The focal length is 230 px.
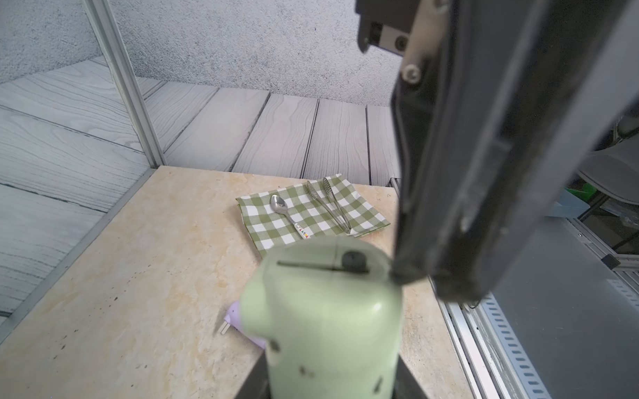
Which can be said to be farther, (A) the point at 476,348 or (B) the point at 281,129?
(B) the point at 281,129

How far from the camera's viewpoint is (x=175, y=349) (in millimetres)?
337

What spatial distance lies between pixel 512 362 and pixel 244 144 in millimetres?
754

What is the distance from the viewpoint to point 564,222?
694 mm

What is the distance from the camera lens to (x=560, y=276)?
53.0cm

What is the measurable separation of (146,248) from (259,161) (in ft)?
1.208

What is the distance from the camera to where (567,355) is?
1.309 feet

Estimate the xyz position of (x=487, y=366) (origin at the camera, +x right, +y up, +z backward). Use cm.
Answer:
(28.3, -26.3, -37.2)

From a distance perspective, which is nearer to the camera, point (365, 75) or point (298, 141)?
point (365, 75)

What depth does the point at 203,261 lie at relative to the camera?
44.9cm

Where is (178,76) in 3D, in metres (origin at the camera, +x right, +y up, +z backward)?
(-0.352, 0.286, -0.604)

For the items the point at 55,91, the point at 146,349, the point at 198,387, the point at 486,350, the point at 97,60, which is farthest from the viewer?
the point at 97,60

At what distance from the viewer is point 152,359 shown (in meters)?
0.326

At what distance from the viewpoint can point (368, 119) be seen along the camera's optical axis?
0.662m

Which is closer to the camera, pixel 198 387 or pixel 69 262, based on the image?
pixel 198 387

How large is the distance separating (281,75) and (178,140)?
1.127 ft

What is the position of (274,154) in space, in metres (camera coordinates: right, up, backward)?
(-0.133, 0.125, -0.711)

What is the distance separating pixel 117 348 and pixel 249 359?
19.0 centimetres

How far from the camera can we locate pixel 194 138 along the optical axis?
26.70 inches

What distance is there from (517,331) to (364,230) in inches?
13.25

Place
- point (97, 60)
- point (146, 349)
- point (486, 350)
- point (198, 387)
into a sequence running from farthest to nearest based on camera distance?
point (97, 60) > point (486, 350) > point (146, 349) > point (198, 387)

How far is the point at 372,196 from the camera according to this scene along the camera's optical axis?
671 millimetres

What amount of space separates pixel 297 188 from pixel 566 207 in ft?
2.599
